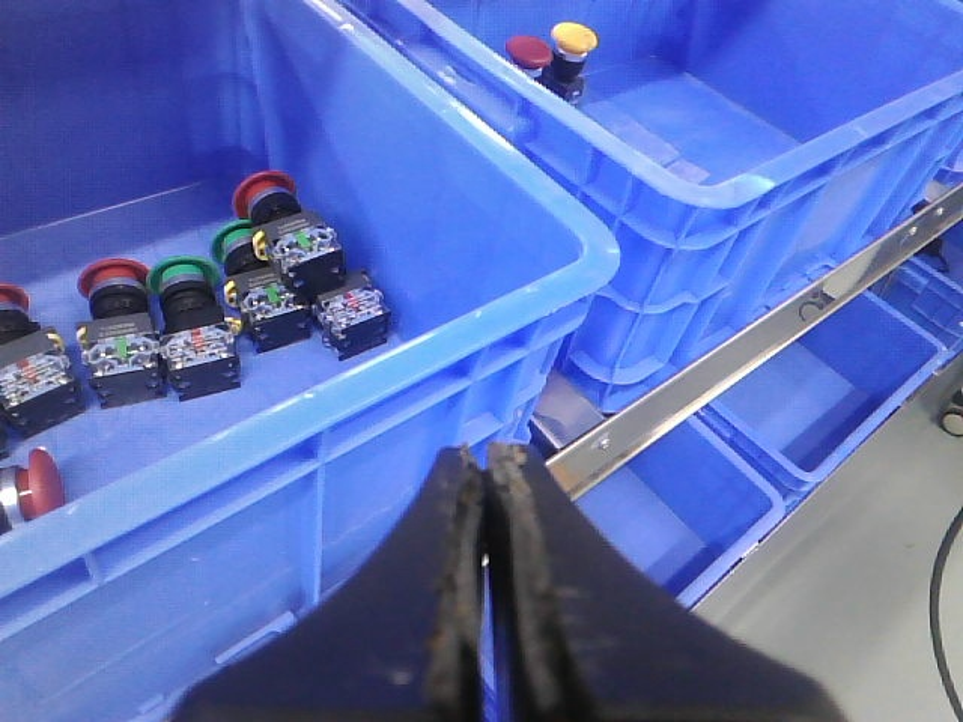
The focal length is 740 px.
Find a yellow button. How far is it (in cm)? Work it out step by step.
Position in the image: (577, 38)
Edge pixels: (552, 37), (596, 37)
Size in the image = 596 - 552 = 44 px
Real size ≈ 3.7 cm
Depth = focal length × real size / size in the image = 740 × 3.7 / 44 = 62.2 cm
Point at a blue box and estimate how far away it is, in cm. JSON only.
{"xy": [686, 510], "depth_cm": 111.0}
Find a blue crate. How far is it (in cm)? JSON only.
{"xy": [215, 515], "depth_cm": 22.1}
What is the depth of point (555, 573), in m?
0.082
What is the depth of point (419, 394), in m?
0.261
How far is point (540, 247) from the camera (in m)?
0.317
